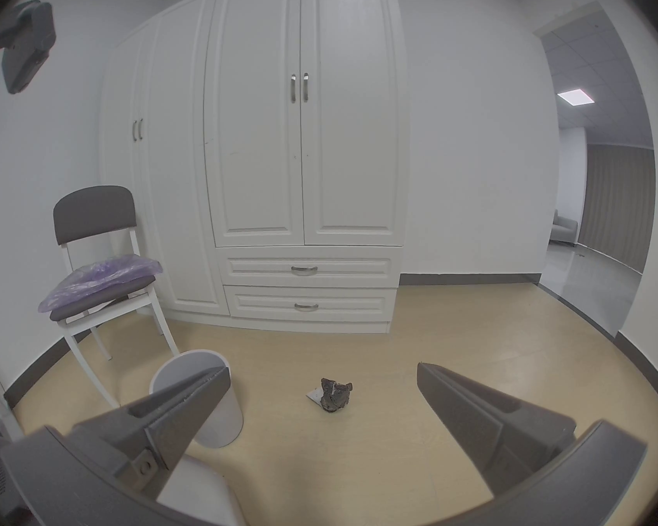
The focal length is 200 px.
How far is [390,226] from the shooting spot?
75.9 centimetres

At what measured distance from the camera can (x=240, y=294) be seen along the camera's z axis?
885mm

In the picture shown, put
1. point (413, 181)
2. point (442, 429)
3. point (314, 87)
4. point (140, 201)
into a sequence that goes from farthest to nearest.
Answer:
point (413, 181)
point (140, 201)
point (314, 87)
point (442, 429)

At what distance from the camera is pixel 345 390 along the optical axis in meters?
0.494

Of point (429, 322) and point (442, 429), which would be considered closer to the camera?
point (442, 429)

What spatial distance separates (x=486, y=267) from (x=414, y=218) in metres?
0.767

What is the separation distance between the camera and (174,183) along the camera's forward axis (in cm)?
70.4

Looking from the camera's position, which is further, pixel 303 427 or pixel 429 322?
pixel 429 322

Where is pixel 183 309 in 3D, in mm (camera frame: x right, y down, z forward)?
(-808, 254, 938)

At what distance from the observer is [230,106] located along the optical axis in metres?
0.603

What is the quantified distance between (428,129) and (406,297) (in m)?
1.110

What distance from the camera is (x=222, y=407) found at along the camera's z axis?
0.386m

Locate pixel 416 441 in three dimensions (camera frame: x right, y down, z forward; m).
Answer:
(0.269, 0.527, 0.445)

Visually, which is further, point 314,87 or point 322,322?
point 322,322

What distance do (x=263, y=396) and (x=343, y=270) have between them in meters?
0.572

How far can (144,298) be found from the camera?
0.509 m

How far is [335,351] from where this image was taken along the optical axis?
845 millimetres

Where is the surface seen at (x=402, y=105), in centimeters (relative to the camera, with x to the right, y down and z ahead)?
(27.3, -56.9, 59.9)

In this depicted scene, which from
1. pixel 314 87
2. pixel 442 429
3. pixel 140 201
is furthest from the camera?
pixel 140 201

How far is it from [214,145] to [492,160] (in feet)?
5.567

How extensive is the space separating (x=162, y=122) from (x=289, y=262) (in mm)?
868

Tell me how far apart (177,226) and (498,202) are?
6.645ft

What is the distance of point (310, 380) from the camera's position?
0.690 meters
